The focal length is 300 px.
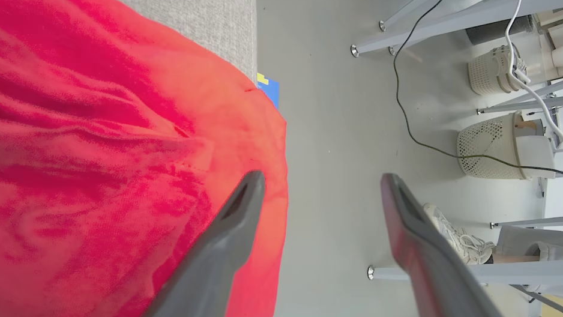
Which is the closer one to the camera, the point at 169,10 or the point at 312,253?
the point at 169,10

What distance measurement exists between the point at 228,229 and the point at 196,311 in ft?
0.077

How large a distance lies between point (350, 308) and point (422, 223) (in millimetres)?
846

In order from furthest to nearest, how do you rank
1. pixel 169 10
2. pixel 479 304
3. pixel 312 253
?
pixel 312 253 → pixel 169 10 → pixel 479 304

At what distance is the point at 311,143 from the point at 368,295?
0.483 meters

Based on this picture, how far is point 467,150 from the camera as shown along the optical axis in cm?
129.6

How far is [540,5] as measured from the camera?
55.9 centimetres

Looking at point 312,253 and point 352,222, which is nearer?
point 312,253

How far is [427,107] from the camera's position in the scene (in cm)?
123.8

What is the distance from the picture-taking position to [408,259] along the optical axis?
0.256 feet

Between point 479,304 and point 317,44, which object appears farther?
point 317,44

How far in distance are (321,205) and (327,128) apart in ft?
0.780

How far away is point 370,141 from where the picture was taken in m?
1.014

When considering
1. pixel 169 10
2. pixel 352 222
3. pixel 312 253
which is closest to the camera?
pixel 169 10

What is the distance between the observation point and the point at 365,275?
86.0 centimetres

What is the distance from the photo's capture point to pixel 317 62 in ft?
2.979

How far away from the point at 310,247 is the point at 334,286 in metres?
0.142

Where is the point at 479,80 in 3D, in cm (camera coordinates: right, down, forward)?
(110.9, -43.9, 152.4)

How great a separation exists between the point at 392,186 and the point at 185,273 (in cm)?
6.6

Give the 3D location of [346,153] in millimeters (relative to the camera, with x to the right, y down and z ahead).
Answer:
(205, -14, 916)

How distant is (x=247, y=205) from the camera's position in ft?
0.306

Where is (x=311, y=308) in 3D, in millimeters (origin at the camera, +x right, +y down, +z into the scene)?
(75, 369, 722)

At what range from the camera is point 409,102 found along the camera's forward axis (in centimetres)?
117.4
